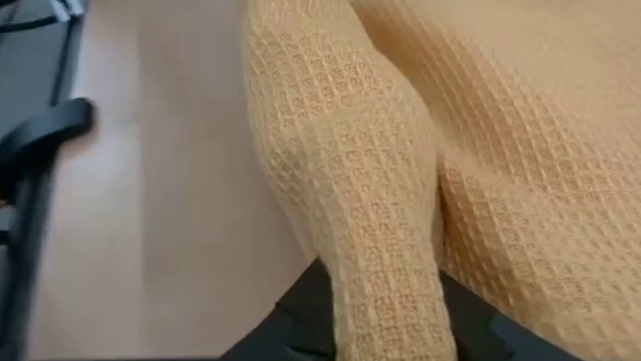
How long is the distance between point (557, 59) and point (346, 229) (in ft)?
0.360

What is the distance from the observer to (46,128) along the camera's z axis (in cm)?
19.1

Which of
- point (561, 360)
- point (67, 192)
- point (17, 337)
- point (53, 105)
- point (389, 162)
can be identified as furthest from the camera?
point (53, 105)

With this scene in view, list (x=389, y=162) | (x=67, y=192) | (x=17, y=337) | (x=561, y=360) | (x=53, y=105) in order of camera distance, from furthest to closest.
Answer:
(x=53, y=105)
(x=67, y=192)
(x=17, y=337)
(x=389, y=162)
(x=561, y=360)

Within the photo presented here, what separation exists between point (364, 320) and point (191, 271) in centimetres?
6.7

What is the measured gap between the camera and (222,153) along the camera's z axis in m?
0.149

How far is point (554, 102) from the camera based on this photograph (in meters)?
0.131

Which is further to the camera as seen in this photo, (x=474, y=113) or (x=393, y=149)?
(x=474, y=113)

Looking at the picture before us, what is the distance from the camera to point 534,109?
0.128 metres

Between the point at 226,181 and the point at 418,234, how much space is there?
7.3 cm

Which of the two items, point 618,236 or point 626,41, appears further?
point 626,41

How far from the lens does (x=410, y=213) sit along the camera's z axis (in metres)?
0.089

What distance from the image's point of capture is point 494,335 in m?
0.064

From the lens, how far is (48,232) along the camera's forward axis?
15.4cm

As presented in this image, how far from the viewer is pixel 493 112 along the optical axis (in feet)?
0.433

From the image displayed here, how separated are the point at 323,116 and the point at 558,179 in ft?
0.214

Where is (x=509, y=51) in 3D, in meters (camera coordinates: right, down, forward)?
(0.064, -0.044, 0.148)

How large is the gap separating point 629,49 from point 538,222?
0.283 feet

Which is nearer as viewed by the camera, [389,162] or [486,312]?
[486,312]

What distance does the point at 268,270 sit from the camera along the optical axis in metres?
0.116

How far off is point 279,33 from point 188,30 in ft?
0.320

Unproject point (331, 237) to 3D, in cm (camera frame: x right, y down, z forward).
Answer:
(0.2, 1.1, 8.6)

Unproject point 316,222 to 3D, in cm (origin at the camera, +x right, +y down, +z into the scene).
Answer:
(-0.1, 0.9, 9.3)
